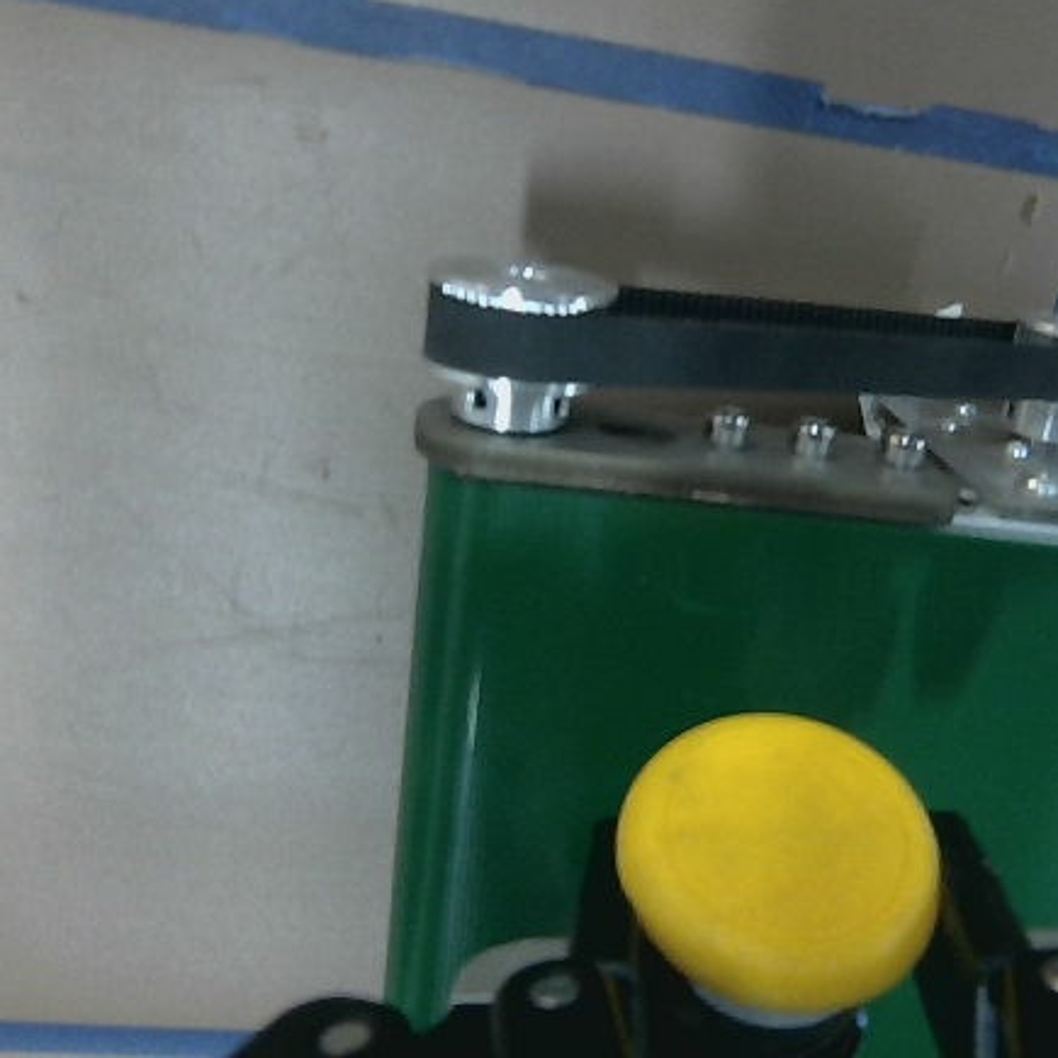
So how far away from us is the yellow button in this picture? Round it.
14 centimetres.

I'm curious how wide the yellow button is. Round it.
4 centimetres.

